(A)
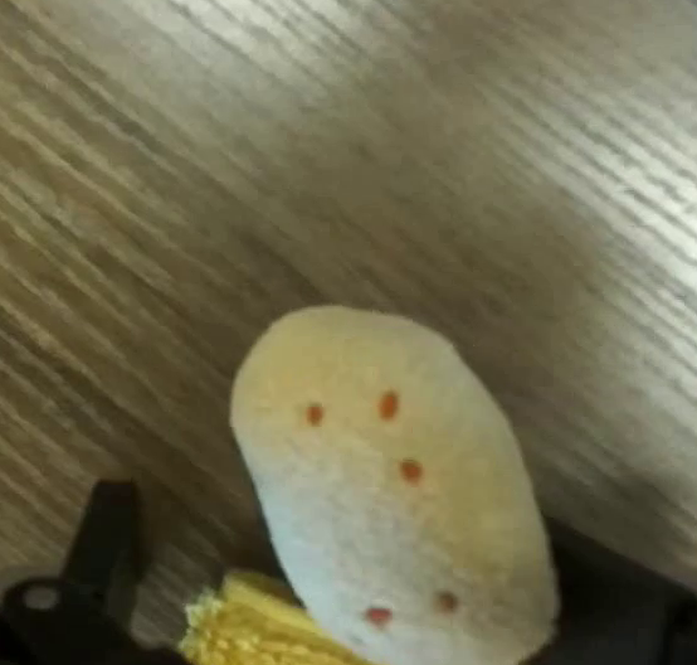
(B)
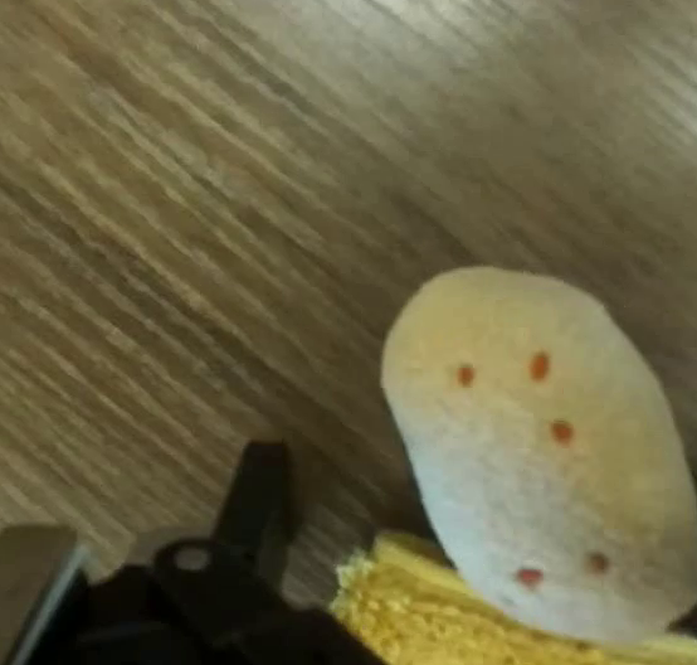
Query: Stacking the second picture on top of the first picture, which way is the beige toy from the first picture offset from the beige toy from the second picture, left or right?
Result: left
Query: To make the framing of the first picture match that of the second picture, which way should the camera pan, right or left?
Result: left
